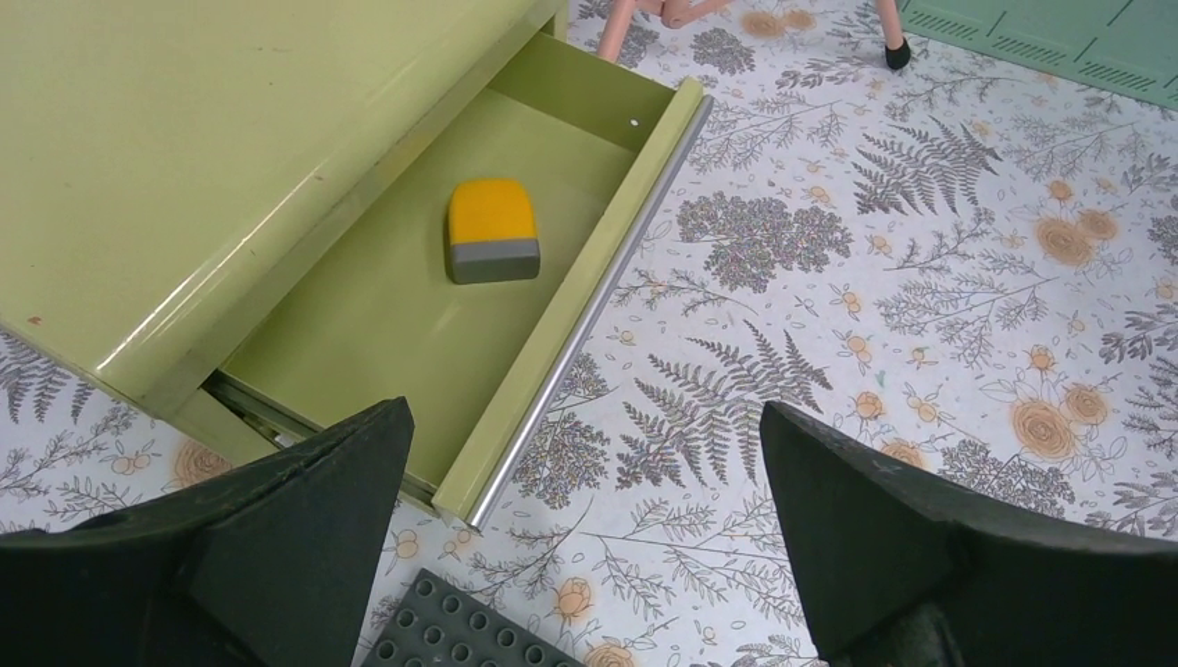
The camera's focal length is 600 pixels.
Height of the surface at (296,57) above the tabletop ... 7.3 inches.
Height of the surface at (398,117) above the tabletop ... 6.8 inches.
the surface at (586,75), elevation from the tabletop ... 4.7 inches.
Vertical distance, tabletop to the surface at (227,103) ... 7.3 inches.
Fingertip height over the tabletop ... 7.9 inches.
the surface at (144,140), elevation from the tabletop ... 7.4 inches.
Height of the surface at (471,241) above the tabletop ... 4.0 inches.
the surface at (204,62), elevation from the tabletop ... 7.4 inches.
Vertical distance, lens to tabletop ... 13.5 inches.
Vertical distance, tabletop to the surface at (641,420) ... 0.0 inches.
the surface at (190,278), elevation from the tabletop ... 7.1 inches.
